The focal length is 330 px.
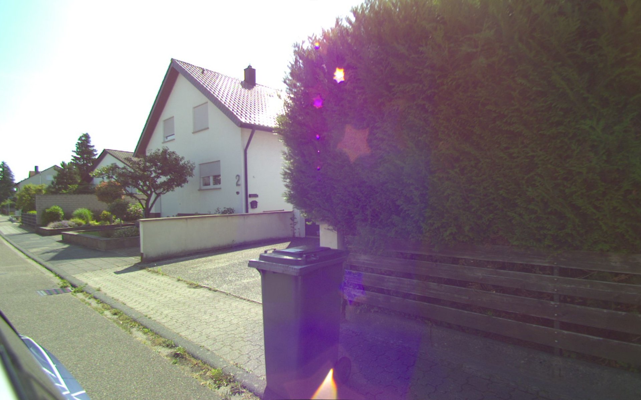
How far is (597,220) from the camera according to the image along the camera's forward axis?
2359mm

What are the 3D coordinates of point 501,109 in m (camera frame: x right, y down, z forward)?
(1.48, -0.69, 2.65)

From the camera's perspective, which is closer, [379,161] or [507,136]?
[507,136]

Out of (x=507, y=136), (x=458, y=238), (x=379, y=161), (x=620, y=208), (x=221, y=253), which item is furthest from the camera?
(x=221, y=253)

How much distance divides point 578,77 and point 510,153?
0.66 metres

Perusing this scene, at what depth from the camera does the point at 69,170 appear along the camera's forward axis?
38.3m

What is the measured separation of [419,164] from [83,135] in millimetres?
53491

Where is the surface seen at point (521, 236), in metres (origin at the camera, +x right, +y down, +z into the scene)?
(1.65, 0.29, 2.67)

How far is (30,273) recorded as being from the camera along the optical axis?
24.8 feet

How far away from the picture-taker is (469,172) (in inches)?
115

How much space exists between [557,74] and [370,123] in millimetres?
1581

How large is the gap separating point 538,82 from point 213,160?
14.2 m

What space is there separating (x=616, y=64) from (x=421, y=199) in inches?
65.5

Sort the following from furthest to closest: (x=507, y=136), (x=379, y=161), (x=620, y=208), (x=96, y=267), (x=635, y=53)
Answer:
(x=96, y=267)
(x=379, y=161)
(x=507, y=136)
(x=620, y=208)
(x=635, y=53)

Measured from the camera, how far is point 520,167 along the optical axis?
2679 mm

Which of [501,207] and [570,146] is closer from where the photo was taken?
[570,146]

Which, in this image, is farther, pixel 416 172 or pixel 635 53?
pixel 416 172

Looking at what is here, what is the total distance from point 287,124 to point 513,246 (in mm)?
2625

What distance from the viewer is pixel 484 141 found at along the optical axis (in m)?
2.82

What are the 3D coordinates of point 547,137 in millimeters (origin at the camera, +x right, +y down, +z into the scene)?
(1776, -462, 2554)

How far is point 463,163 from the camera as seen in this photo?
2922mm

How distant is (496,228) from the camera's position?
283 cm

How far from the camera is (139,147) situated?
20.0m
